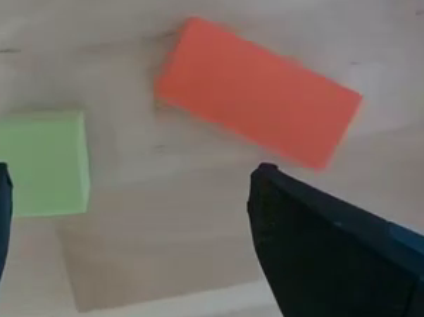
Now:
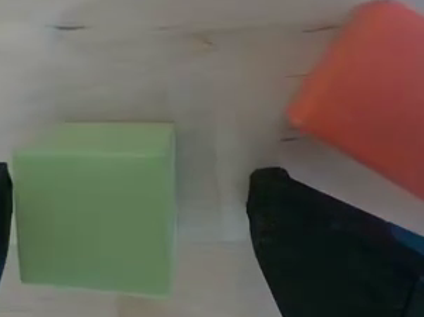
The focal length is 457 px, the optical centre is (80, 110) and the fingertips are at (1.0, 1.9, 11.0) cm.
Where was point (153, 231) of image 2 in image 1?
[75, 172]
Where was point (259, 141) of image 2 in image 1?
[138, 113]
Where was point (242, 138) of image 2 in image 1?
[128, 112]
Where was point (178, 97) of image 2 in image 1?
[83, 90]
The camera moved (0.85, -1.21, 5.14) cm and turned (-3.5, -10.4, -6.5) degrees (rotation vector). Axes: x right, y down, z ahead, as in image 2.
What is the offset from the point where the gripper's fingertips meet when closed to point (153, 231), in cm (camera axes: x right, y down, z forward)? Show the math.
Same point in image 1: (75, 172)
Lens distortion: small
Without the rotation = (75, 172) rotated by (3.5, 10.4, 6.5) degrees = (153, 148)
Disparity in y = 148 - 231 = -83 px
Pixels from centre = 148 - 110 = 38 px
Depth = (focal length * move down - pixels from centre * move ahead) / disparity = (457 * (-1.21) - 38 * 5.14) / (-83) = (-552.97 - 195.32) / (-83) = -748.29 / (-83) = 9.0 cm
Right of the camera = (x - centre x) * depth / focal length = (153 - 80) * 9.0 / 457 = 1.4 cm
Down from the camera = (y - centre y) * depth / focal length = (231 - 110) * 9.0 / 457 = 2.4 cm
From the fingertips = (right, down, depth) - fingertips = (1.4, 2.4, 9.0) - (1.0, 1.9, 11.0) = (0.4, 0.5, -2.0) cm
Would the fingertips close on that exact spot? yes
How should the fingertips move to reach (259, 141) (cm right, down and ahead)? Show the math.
Same point in image 1: (138, 113)
Lens distortion: small
Without the rotation = (138, 113) rotated by (3.5, 10.4, 6.5) degrees = (226, 96)
Disparity in y = 96 - 141 = -45 px
Pixels from centre = 96 - 110 = -14 px
Depth = (focal length * move down - pixels from centre * move ahead) / disparity = (457 * (-1.21) - (-14) * 5.14) / (-45) = (-552.97 - (-71.96)) / (-45) = -481.01 / (-45) = 10.7 cm
Right of the camera = (x - centre x) * depth / focal length = (259 - 80) * 10.7 / 457 = 4.2 cm
Down from the camera = (y - centre y) * depth / focal length = (141 - 110) * 10.7 / 457 = 0.7 cm
From the fingertips = (right, down, depth) - fingertips = (4.2, 0.7, 10.7) - (1.0, 1.9, 11.0) = (3.2, -1.2, -0.3) cm
Would the fingertips close on that exact spot? maybe
